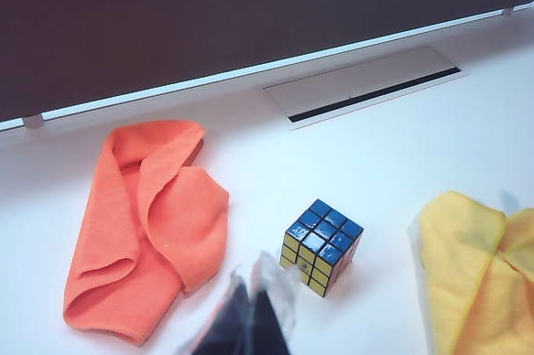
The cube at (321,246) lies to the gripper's right.
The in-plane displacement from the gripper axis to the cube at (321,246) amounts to 1.4 in to the right and 8.0 in down.
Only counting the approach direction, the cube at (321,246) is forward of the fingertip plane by 9.0 in.
